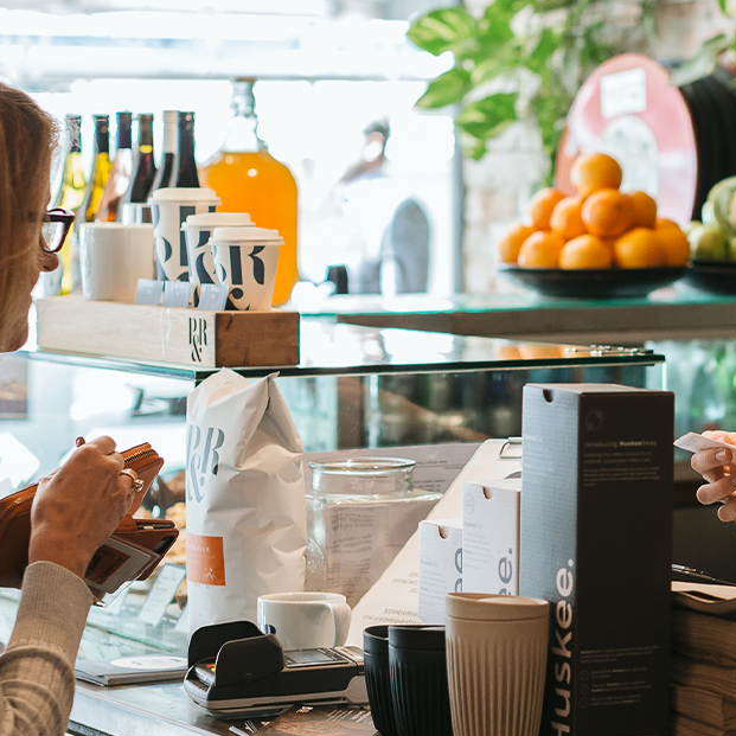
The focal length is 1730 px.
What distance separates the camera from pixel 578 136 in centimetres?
475

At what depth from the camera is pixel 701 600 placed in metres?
1.39

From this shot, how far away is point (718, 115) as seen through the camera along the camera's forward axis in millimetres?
4288

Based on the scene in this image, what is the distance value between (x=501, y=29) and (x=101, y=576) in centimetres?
387

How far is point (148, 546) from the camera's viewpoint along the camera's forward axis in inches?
64.4

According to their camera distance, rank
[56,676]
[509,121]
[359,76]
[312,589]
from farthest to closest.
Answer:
1. [359,76]
2. [509,121]
3. [312,589]
4. [56,676]

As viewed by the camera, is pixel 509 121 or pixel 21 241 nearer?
pixel 21 241

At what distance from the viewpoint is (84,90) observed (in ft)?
19.1

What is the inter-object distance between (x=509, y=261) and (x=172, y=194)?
5.11ft

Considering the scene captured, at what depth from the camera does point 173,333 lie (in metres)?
2.02

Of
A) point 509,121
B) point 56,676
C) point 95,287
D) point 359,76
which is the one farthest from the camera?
point 359,76

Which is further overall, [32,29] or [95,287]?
[32,29]

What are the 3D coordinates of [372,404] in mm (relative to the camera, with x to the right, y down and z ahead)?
(6, 44, 2063)

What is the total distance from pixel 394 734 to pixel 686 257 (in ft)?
6.90

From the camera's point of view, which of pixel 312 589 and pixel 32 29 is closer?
pixel 312 589

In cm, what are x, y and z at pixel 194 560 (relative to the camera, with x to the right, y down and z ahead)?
(-18, 20, 185)

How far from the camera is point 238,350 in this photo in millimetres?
1932

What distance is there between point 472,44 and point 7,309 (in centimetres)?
399

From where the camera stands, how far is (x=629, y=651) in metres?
1.38

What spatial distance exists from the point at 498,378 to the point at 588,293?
127 cm

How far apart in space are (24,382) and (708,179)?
7.48ft

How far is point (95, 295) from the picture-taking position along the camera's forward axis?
2.25 m

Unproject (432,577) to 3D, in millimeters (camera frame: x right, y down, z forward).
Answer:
(62, 203, 1680)
